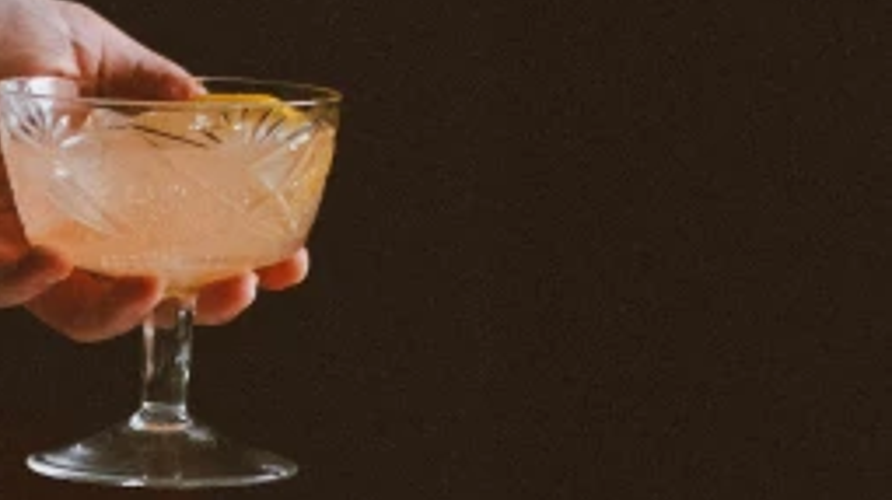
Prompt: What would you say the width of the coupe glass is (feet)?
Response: Maybe 0.3 feet.

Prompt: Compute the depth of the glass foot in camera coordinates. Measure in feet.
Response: Close to 4.4 feet.

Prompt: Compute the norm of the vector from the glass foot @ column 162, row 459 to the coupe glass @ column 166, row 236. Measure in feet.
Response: Somewhere around 0.3 feet.

